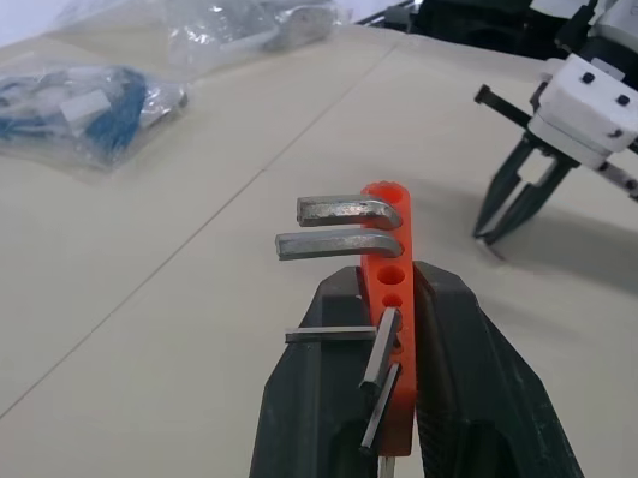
Operator: Is distance camera to pixel (386, 390) smaller than 8.8 centimeters?
Robot: yes
Operator: Is distance camera to the hex key holder at (387, 261) smaller than 5 centimeters?
Robot: no
Operator: Is distance camera to pixel (580, 266) smaller than 60 centimeters?
Robot: yes
Operator: Is distance camera to pixel (121, 127) smaller than 22 centimeters?
Robot: no
